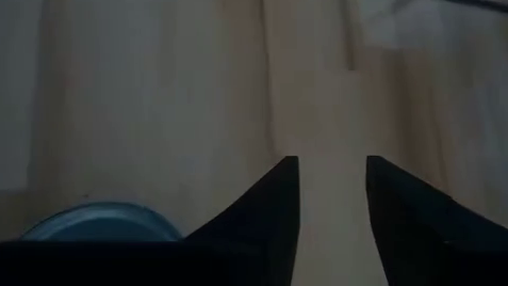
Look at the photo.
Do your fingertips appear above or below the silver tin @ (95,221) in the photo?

Above

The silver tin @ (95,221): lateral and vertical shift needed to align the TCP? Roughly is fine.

Left: 4 inches, down: 2 inches

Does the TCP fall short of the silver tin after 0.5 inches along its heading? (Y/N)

Y

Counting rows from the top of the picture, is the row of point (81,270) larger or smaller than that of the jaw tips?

Larger

